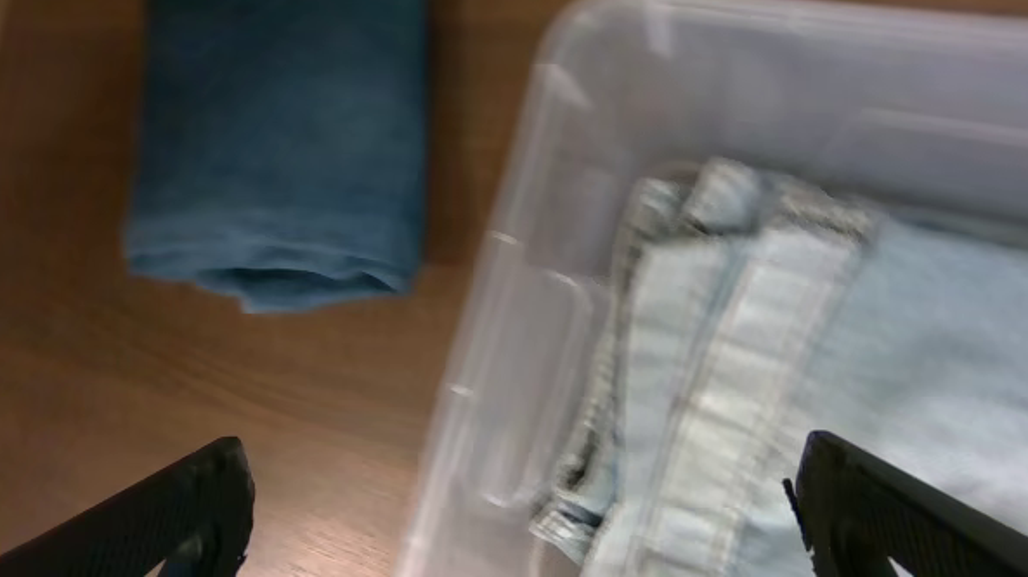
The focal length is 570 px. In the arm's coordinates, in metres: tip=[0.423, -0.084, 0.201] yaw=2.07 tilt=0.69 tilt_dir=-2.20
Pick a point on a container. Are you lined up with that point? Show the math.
Container: pixel (904, 106)
Where the gripper would land if lowered straight down: (646, 401)
Gap right in the image ≈ 0.088 m
Gap up in the image ≈ 0.095 m
Image right, in the arm's axes = (cos(yaw), sin(yaw)) = (cos(2.07), sin(2.07)) = (-0.479, 0.878)
Image up, in the arm's axes = (-sin(yaw), cos(yaw)) = (-0.878, -0.479)
Move = gap right × image right + gap up × image up = 0.088 × (-0.479, 0.878) + 0.095 × (-0.878, -0.479) = (-0.126, 0.032) m
New position = tip + move = (0.423, -0.084) + (-0.126, 0.032) = (0.297, -0.052) m
Distance to move = √((-0.126)² + 0.032²) = 0.130 m
Lined up (within 0.02 m)? 0.130 ≥ 0.02, so no
